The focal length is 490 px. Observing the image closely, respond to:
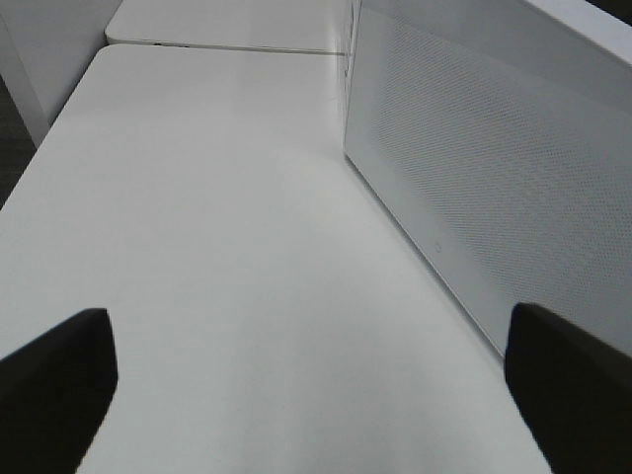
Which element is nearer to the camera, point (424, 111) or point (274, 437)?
point (274, 437)

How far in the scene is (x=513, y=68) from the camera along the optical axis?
0.29 meters

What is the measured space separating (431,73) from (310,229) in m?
0.18

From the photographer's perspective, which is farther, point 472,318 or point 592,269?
point 472,318

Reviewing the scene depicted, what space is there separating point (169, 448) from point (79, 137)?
36.7cm

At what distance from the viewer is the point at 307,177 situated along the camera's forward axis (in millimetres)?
512

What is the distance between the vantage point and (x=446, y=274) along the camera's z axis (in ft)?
1.38

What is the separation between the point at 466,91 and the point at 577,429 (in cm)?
27.3

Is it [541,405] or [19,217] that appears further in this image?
[19,217]

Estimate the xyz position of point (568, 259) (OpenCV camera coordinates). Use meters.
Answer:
(0.150, 0.026, 0.291)

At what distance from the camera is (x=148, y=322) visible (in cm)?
39.3

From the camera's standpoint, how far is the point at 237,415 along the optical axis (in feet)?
1.13

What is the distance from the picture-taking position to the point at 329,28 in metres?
0.73

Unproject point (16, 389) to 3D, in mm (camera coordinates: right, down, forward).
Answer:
(-50, 29, 82)

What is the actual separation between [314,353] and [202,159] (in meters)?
0.26

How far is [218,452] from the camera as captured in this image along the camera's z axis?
0.33m

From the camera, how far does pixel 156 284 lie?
0.42 m

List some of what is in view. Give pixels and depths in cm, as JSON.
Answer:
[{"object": "table", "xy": [197, 246], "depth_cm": 44.7}]
